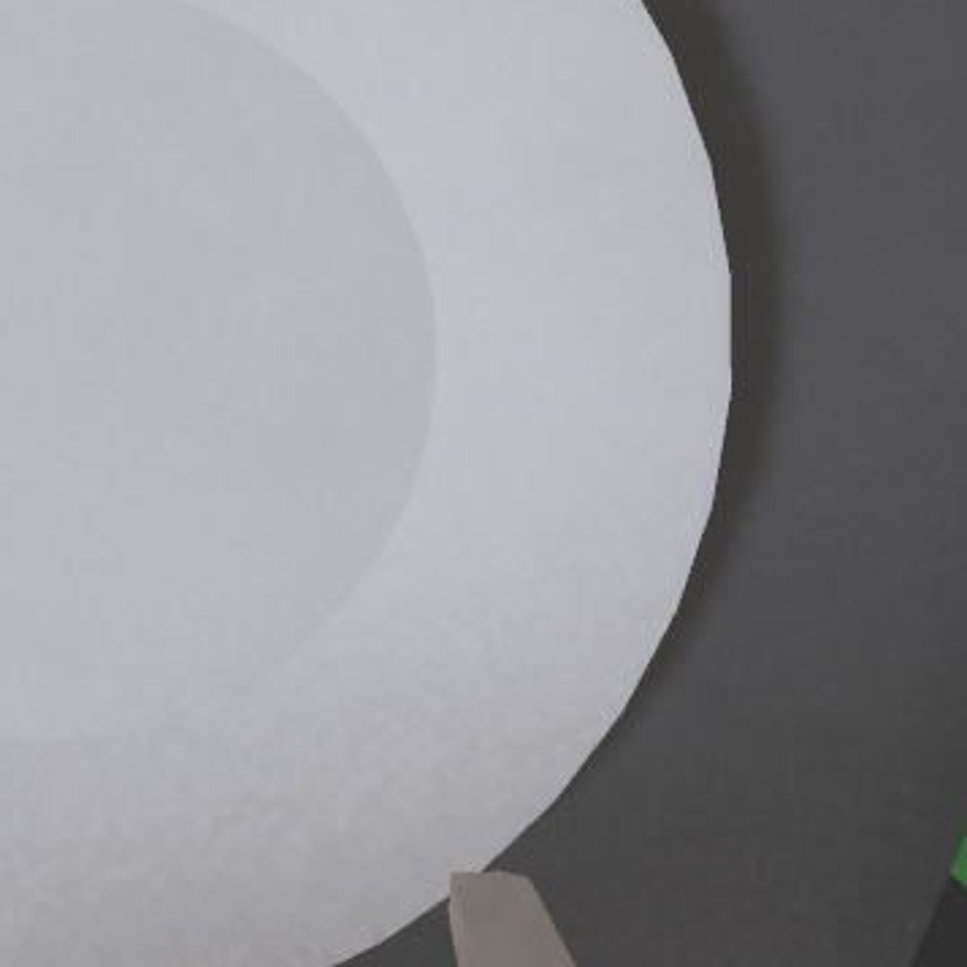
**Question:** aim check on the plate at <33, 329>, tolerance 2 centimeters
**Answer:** No.

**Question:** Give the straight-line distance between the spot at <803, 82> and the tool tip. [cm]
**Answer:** 26.4 centimeters.

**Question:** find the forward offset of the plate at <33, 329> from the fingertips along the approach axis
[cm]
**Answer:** 19.4 centimeters.

